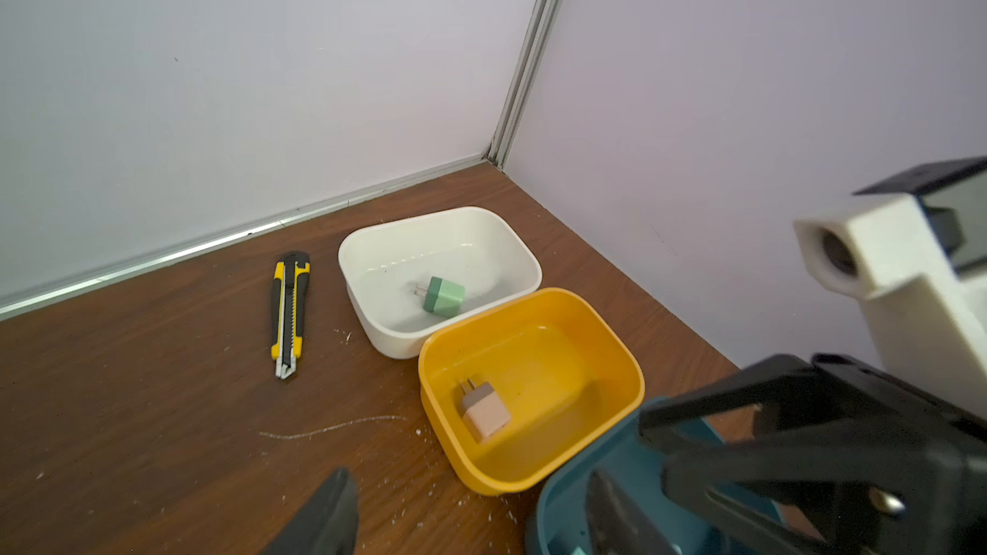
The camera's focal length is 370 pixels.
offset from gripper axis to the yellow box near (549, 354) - Right by 4.4 inches / down by 8.9 inches.
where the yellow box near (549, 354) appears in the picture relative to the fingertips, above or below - Above.
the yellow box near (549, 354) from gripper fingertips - 16.0 inches.
